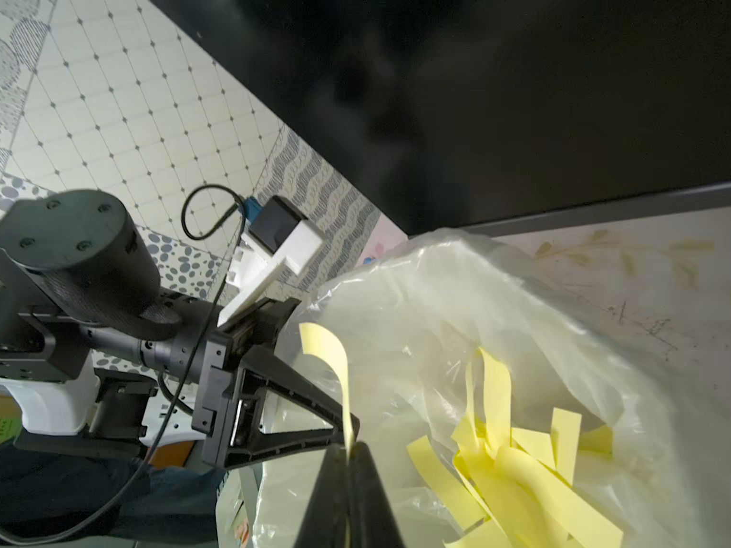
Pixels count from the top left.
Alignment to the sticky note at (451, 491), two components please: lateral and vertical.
right by 73 mm, then down by 132 mm
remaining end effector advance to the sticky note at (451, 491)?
76 mm
